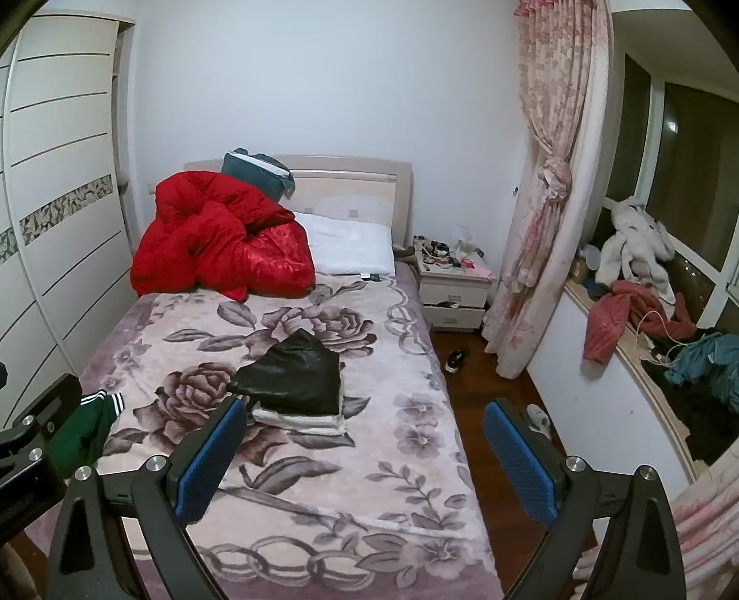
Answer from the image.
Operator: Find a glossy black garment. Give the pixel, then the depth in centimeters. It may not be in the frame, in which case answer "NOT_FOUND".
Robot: (290, 374), 72 cm
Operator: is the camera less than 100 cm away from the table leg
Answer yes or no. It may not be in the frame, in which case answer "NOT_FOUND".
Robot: NOT_FOUND
